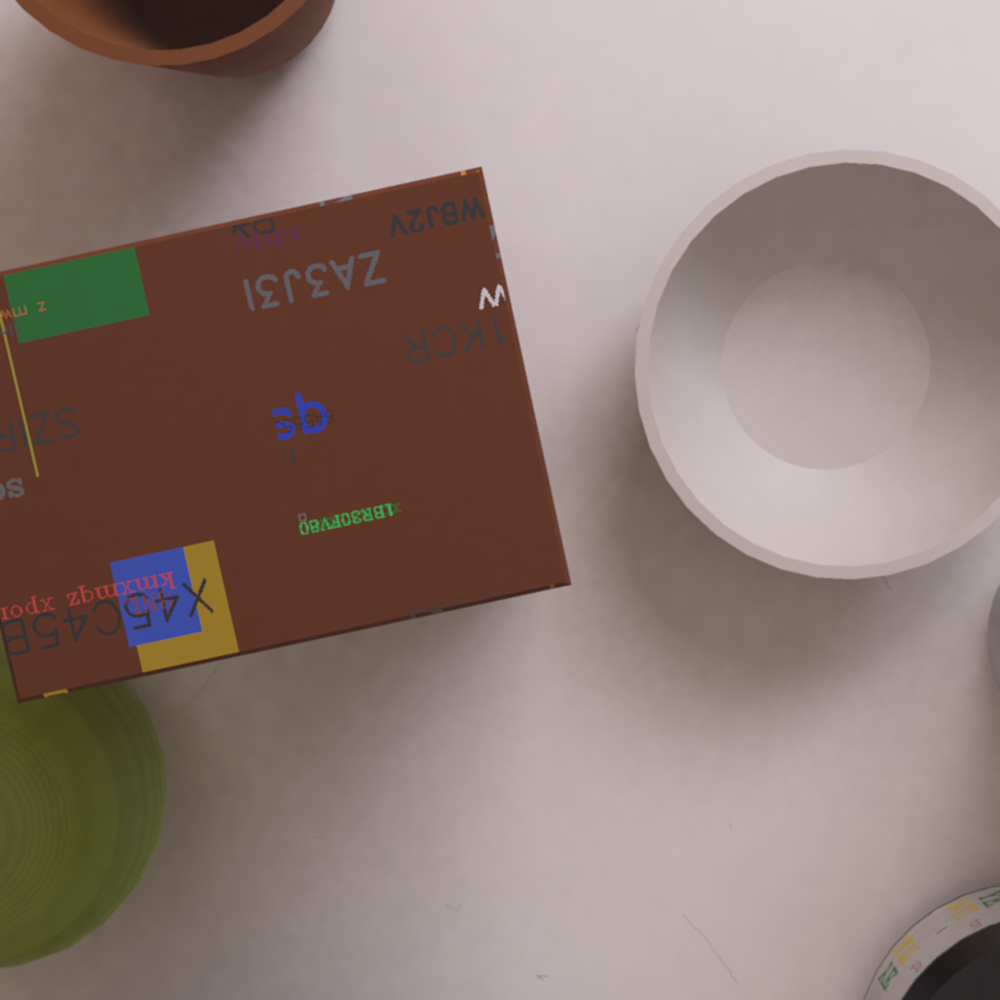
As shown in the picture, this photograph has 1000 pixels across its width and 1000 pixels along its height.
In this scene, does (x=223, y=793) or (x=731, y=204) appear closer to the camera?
(x=731, y=204)

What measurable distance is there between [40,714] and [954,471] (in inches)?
8.73

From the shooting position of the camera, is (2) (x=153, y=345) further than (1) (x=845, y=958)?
No

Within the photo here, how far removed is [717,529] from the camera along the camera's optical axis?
1.448 ft

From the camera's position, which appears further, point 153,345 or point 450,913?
point 450,913

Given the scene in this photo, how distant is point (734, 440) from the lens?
18.46 inches

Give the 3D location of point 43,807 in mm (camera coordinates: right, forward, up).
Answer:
(-99, 411, -67)

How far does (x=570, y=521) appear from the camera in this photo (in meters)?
0.477

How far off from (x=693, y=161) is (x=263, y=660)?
0.165 metres

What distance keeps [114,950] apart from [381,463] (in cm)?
23.3

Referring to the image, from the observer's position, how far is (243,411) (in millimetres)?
303

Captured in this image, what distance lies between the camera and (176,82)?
1.541ft

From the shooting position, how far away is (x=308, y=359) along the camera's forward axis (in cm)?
30.2

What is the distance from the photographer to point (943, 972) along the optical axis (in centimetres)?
45.1

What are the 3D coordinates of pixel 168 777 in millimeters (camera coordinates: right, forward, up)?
(-84, 482, -70)

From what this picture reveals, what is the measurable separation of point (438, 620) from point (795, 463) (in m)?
0.098

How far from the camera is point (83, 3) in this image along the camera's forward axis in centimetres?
41.3
